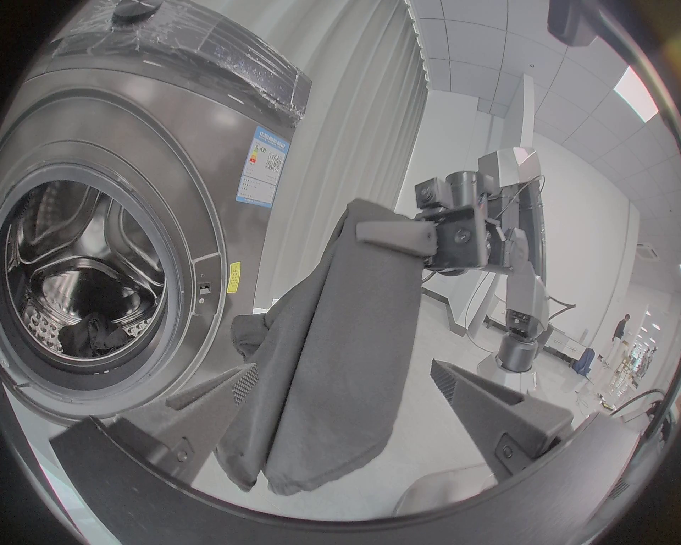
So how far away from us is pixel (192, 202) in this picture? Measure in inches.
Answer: 7.1 inches.
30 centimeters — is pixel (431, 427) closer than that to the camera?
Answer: Nope.
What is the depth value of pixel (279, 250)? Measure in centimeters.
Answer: 91.3 centimeters.
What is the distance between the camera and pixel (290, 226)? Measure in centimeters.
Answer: 98.3 centimeters.
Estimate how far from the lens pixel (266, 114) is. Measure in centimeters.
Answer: 19.6 centimeters.
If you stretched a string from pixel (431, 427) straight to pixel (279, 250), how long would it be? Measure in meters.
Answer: 1.062 meters.
